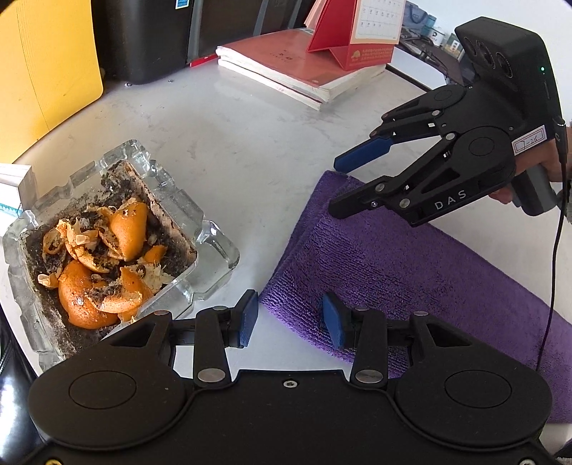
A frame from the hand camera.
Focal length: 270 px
What's the depth of the surface at (217, 180) in this frame? A rough figure will do. Reply in plain English.
It's roughly 0.22m from the lens.
I'm checking: the surface at (410, 189) further than 0.38m from the camera? Write 1 for yes and 0 for no.
0
Estimate the camera's range to the surface at (404, 139). A rough figure will do. Reply in plain English.
The camera is 0.20m from the surface at (404, 139).
Which is at less depth: the surface at (146, 142) or the surface at (301, 137)? Reply in plain English.
The nearer one is the surface at (146, 142).
